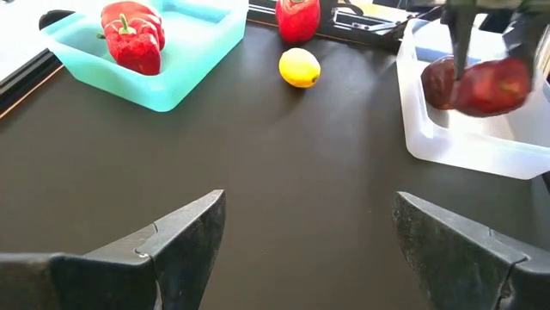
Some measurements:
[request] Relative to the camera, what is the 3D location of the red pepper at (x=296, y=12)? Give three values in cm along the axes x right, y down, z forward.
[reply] (3.2, -23.8, 45.4)
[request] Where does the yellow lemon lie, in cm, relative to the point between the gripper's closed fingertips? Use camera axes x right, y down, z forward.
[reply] (2.1, -15.5, 29.4)
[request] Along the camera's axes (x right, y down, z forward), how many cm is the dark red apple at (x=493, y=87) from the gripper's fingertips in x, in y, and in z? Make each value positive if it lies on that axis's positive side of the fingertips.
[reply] (21.3, -9.2, 17.5)
